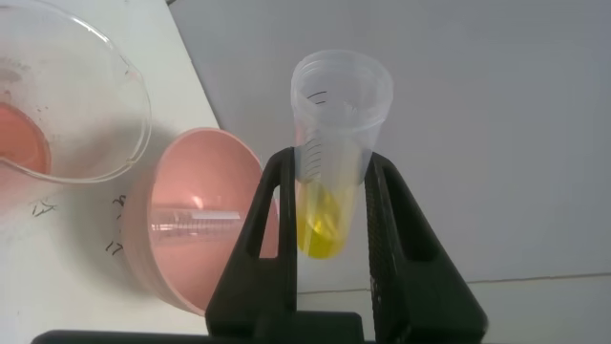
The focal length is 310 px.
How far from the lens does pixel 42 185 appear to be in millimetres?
202

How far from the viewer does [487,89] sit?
0.895ft

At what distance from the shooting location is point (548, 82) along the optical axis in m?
0.26

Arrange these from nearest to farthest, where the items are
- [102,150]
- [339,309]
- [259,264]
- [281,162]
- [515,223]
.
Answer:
[259,264], [281,162], [102,150], [515,223], [339,309]

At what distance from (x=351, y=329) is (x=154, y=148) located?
10.92 inches

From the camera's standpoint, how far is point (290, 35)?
12.33 inches

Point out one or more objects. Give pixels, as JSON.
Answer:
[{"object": "clear yellow-pigment test tube", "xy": [332, 157]}]

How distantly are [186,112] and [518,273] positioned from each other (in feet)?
1.30

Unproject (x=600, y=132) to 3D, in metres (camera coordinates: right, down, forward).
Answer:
(0.249, -0.036, 0.258)

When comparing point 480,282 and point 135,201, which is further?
point 480,282

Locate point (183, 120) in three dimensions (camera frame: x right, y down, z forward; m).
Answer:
(-0.128, -0.058, 0.331)

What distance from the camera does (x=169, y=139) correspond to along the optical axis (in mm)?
308

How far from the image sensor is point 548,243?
304 millimetres

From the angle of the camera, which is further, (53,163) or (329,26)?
(329,26)

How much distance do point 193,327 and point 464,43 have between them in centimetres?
35.1

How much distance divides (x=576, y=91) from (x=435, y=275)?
279mm

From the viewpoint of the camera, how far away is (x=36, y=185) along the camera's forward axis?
0.655ft

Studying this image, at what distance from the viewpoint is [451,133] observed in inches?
11.67
